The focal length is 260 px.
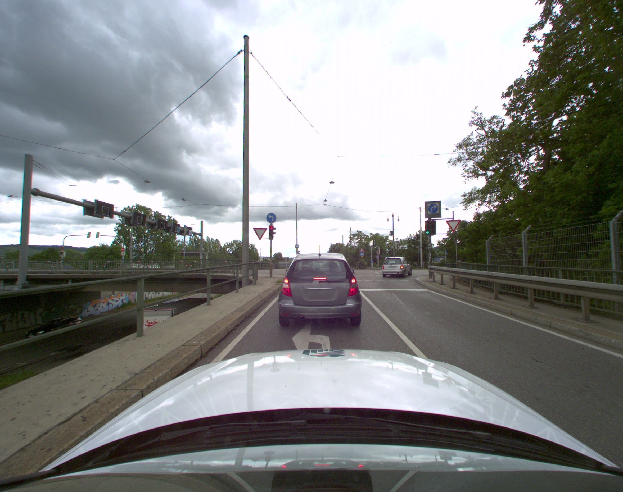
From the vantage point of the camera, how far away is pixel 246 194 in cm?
1204

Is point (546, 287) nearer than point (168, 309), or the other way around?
point (546, 287)

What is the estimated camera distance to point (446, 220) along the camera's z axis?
15062 mm

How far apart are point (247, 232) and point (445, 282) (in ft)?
31.8

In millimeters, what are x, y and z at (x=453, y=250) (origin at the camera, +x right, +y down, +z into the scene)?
(28398, 943, 50238)

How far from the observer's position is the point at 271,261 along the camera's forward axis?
38852 mm

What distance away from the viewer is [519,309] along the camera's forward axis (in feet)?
20.0

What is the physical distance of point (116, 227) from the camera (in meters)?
71.6

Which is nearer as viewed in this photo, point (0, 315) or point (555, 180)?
point (555, 180)

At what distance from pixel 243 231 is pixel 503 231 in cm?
1300

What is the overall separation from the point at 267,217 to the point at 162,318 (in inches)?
439

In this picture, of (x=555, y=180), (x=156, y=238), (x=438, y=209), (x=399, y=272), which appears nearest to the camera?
(x=555, y=180)

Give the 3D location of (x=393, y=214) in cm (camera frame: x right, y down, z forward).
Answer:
(951, -353, 2920)

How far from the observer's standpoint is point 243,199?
11970 mm

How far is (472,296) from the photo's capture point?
8079 millimetres

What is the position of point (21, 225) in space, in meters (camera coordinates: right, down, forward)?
(-18.60, -1.27, 17.24)

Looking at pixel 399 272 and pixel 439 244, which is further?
pixel 439 244

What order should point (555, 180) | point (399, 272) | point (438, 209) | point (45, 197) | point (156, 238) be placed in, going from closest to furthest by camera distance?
1. point (555, 180)
2. point (438, 209)
3. point (399, 272)
4. point (45, 197)
5. point (156, 238)

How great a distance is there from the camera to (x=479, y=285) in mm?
10175

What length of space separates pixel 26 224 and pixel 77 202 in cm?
406

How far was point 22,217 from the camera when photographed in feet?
57.1

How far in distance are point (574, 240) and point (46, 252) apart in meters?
72.8

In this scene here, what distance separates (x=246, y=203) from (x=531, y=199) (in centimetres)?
1176
